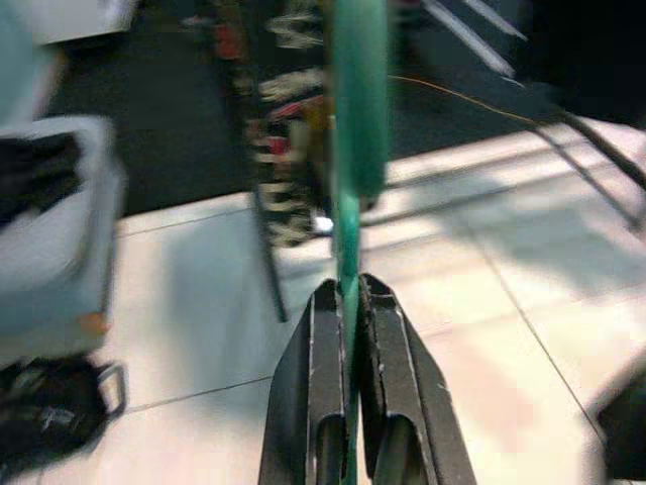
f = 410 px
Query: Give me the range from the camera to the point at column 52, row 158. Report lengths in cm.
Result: 84.3 cm
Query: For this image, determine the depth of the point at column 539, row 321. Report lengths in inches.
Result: 35.3 in
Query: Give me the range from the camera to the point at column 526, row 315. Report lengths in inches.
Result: 35.7 in
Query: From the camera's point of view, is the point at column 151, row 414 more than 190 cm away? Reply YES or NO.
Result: NO
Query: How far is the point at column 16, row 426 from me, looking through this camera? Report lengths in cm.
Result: 77.4 cm
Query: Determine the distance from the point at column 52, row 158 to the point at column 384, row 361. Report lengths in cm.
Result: 98.0 cm
